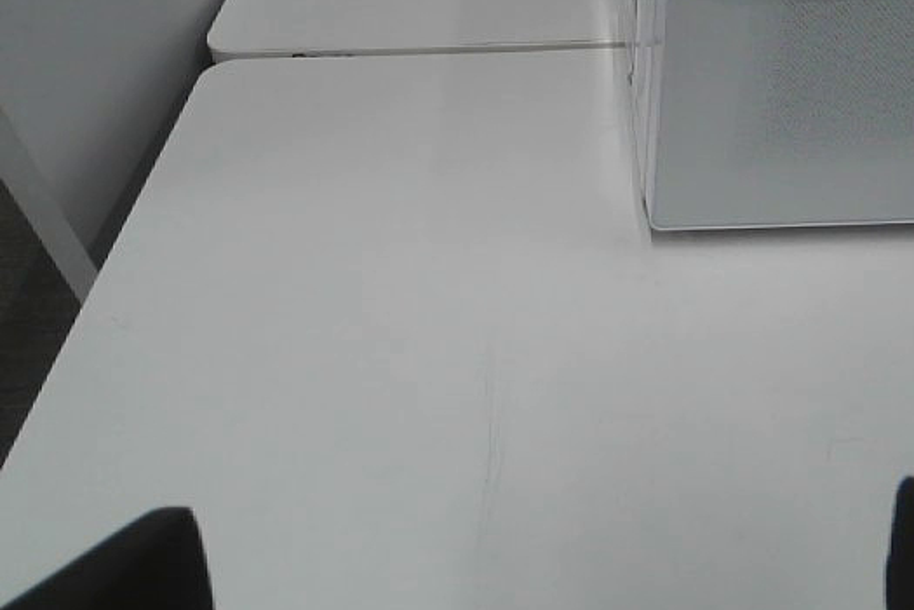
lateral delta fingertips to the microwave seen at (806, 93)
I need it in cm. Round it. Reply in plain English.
Approximately 14 centimetres right.
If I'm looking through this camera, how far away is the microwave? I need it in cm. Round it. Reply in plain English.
Its depth is about 45 centimetres.
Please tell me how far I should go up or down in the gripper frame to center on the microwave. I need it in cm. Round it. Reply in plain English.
3 centimetres up in the tool frame.
